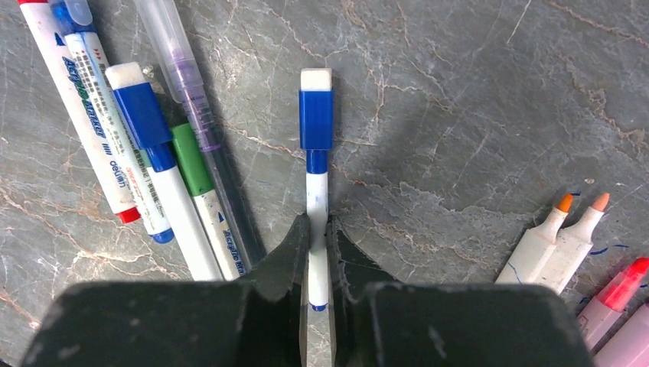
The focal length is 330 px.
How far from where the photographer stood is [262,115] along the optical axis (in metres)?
0.139

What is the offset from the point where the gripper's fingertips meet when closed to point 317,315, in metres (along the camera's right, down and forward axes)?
(-0.001, 0.051, 0.021)

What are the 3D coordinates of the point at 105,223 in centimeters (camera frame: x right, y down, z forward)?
(-10.8, 2.0, 16.4)

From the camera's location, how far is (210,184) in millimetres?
144

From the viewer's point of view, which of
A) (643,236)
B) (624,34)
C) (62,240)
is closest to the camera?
(624,34)

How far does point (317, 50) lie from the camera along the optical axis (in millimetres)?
129

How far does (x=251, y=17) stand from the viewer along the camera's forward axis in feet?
0.416

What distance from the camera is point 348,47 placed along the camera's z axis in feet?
0.418

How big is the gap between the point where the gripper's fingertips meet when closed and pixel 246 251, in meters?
0.037

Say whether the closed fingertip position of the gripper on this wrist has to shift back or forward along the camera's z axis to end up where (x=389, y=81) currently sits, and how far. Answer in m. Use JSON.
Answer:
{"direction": "back", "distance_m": 0.019}

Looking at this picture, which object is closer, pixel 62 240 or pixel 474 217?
pixel 474 217

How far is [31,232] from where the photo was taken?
17.0 cm

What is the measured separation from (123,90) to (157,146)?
23 mm

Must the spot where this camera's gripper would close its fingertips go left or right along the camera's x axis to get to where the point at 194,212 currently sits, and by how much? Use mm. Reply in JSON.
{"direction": "left", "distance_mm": 54}

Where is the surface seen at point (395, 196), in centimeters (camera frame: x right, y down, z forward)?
(3.2, 0.5, 14.6)

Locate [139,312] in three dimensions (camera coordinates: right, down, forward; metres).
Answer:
(-0.018, 0.013, 0.033)

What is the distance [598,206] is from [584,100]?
4.3cm

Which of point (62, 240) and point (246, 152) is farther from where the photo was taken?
point (62, 240)

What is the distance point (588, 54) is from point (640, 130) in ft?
0.125

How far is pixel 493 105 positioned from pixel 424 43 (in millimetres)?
37

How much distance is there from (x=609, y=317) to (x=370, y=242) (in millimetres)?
110

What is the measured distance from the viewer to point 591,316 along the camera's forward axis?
0.149 meters

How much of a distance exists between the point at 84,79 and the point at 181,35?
44 mm

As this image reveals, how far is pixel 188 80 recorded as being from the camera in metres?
0.129

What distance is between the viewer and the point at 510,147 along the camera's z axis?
0.134 metres

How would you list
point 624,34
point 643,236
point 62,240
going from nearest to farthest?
point 624,34
point 643,236
point 62,240

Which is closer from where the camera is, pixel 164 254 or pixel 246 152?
pixel 246 152
